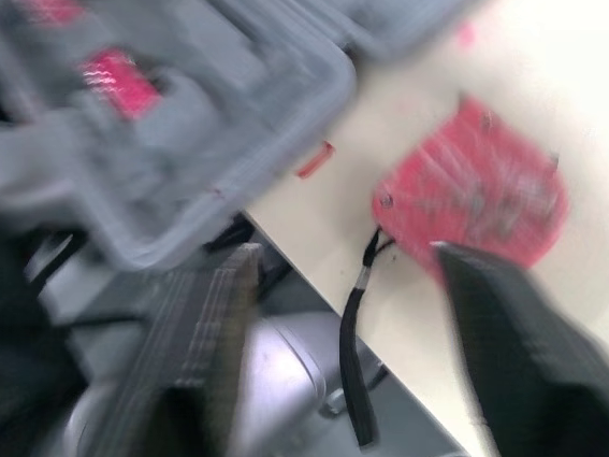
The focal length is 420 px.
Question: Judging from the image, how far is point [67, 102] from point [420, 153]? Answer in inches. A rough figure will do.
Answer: 7 inches.

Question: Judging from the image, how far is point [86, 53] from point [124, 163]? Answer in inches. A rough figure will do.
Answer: 3 inches.

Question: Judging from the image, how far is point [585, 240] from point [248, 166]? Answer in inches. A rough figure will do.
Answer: 5 inches.

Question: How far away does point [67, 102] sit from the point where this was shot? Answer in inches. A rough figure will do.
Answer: 8 inches.

